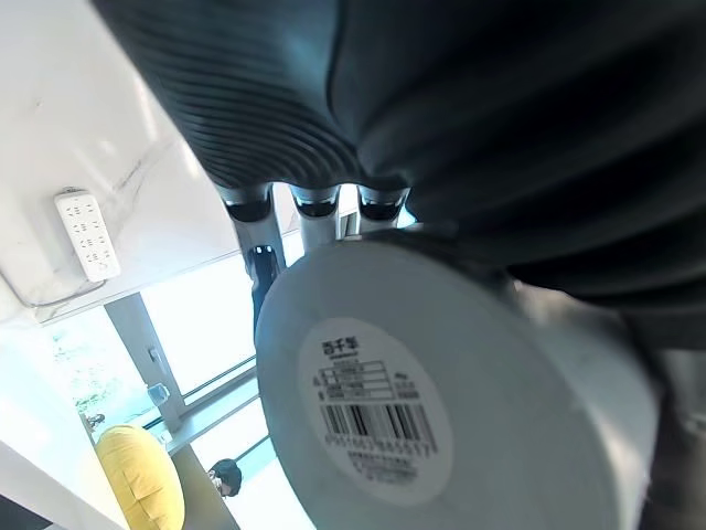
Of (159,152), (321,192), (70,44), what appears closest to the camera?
(321,192)

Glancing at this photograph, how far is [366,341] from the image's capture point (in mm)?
82

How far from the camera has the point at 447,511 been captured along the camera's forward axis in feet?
0.254

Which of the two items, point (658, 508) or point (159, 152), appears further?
point (159, 152)

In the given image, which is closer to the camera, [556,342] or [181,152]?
[556,342]

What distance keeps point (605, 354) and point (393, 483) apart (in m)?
0.059

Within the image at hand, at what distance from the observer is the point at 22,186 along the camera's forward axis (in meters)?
0.629

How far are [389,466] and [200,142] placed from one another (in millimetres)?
93

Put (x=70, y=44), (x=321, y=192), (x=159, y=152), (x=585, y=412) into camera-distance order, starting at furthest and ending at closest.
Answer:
(x=159, y=152)
(x=70, y=44)
(x=321, y=192)
(x=585, y=412)

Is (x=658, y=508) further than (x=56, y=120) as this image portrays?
No

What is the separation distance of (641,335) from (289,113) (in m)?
0.081

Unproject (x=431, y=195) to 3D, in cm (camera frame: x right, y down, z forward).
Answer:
(1.4, -1.5, 6.3)

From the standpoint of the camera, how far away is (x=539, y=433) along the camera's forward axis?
0.210ft

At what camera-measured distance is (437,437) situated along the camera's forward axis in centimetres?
7.7

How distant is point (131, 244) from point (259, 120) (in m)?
0.967

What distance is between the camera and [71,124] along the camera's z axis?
2.043ft

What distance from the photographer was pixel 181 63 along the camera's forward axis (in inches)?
2.41

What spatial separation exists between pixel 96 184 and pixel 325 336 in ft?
2.830

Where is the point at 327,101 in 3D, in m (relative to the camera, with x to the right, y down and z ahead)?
(-0.006, -0.033, 0.064)

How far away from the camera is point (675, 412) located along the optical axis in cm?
6.8

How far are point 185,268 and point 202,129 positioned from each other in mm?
1089

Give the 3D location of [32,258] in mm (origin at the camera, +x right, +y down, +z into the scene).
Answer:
(-707, -32, 721)

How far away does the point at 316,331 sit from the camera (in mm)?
89
